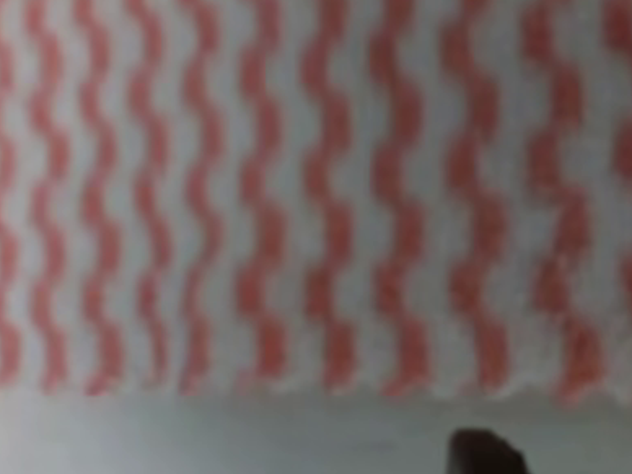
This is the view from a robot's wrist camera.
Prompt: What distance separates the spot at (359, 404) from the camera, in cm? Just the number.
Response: 18.9

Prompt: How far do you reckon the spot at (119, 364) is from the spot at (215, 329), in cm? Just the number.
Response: 2.5

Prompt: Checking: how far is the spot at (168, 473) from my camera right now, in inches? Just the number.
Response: 8.0

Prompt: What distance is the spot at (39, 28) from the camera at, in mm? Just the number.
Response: 228

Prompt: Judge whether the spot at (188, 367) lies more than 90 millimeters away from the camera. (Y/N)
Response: Y

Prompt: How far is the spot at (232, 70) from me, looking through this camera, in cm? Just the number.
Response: 20.6

